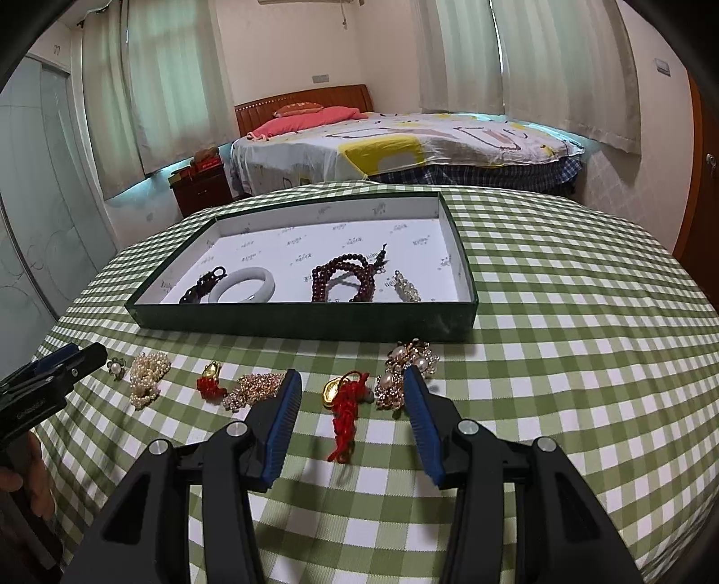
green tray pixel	(x=315, y=321)
